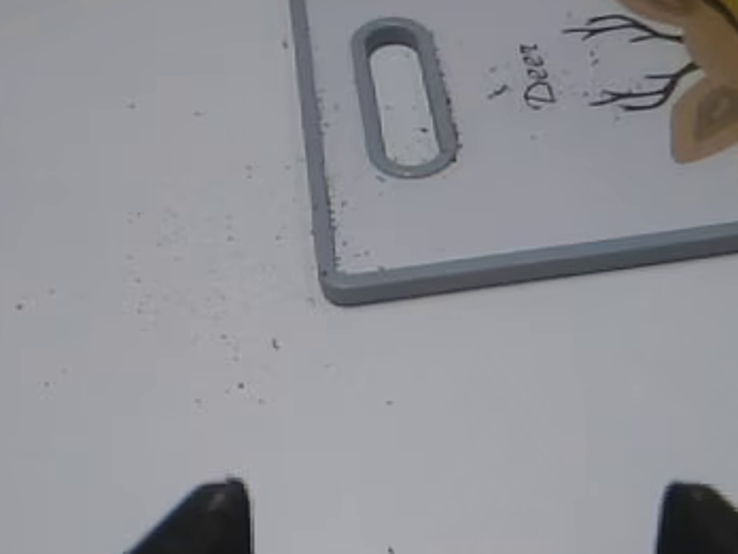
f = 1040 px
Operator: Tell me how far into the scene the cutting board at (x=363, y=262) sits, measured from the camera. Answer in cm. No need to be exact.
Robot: Approx. 43 cm.
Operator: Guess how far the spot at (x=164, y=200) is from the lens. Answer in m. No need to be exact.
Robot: Approx. 0.47 m.
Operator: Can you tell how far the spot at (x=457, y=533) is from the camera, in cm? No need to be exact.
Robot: Approx. 36 cm.
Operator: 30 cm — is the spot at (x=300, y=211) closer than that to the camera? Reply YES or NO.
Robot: NO.
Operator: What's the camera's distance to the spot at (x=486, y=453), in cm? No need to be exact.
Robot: Approx. 37 cm.
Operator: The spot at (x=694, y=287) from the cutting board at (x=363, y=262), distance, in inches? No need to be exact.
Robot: Approx. 5 in.
